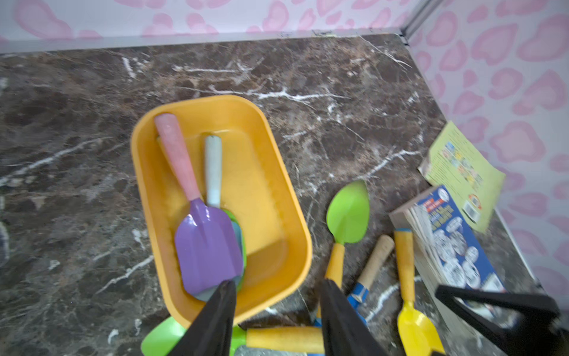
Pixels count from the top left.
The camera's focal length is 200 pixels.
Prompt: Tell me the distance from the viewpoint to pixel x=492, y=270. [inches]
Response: I'd say 13.8in.

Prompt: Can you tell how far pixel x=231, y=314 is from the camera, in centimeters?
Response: Roughly 8.9cm from the viewpoint.

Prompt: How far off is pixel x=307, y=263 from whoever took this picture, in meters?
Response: Pixel x=307, y=263 sits about 0.234m away.

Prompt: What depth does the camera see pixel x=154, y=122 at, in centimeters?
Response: Depth: 24.8cm.

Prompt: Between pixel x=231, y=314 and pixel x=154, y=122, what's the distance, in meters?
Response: I get 0.240m.

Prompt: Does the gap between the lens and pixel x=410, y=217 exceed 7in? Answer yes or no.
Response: Yes

